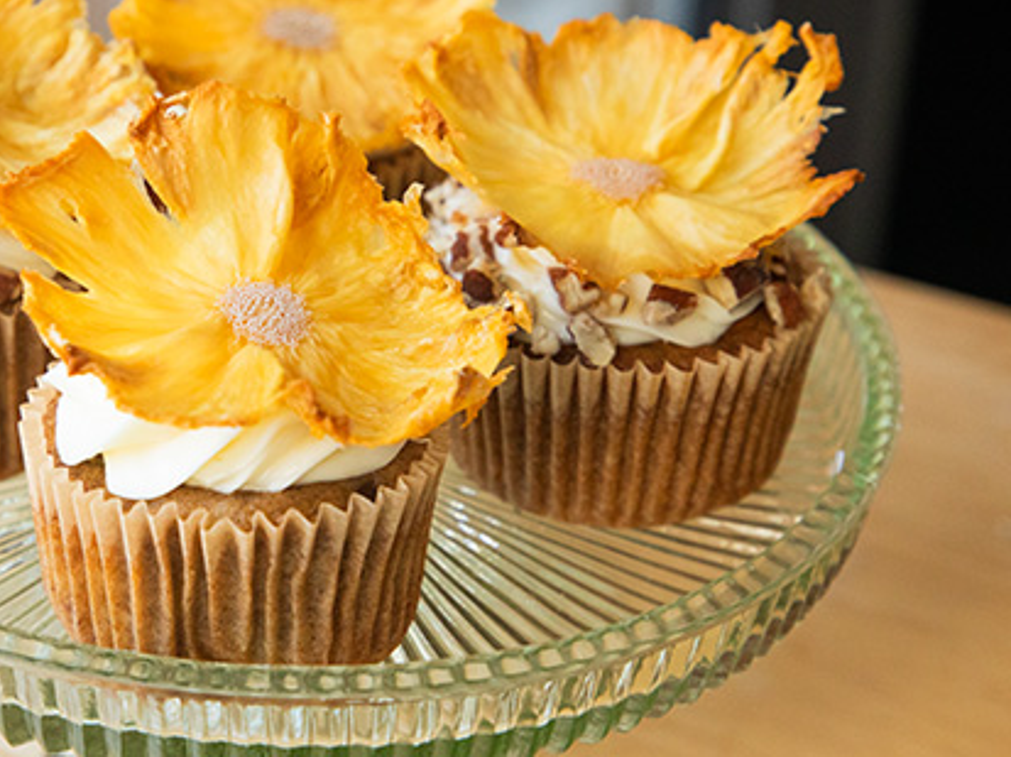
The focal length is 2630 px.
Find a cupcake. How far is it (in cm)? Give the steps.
Location: (238, 388)
Edges: (209, 84), (268, 662)
Size in pixels = √((268 - 209)² + (662 - 84)²) = 581 px
Real size ≈ 9.6 cm
Depth = focal length · real size / size in pixels = 2630 · 9.6 / 581 = 43.5 cm
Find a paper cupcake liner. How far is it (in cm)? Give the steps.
Location: (233, 562)
Edges: (37, 542), (419, 572)
Size in pixels = √((419 - 37)² + (572 - 542)²) = 383 px
Real size ≈ 6.4 cm
Depth = focal length · real size / size in pixels = 2630 · 6.4 / 383 = 43.9 cm
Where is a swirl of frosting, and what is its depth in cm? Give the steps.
Location: (194, 449)
Edges: (55, 429), (383, 466)
Size in pixels = √((383 - 55)² + (466 - 429)²) = 330 px
Real size ≈ 5.4 cm
Depth = focal length · real size / size in pixels = 2630 · 5.4 / 330 = 43.0 cm
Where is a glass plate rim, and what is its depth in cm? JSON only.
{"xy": [307, 677], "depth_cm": 41.5}
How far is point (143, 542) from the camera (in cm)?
43.4
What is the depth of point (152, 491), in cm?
43.4
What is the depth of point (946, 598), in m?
0.56
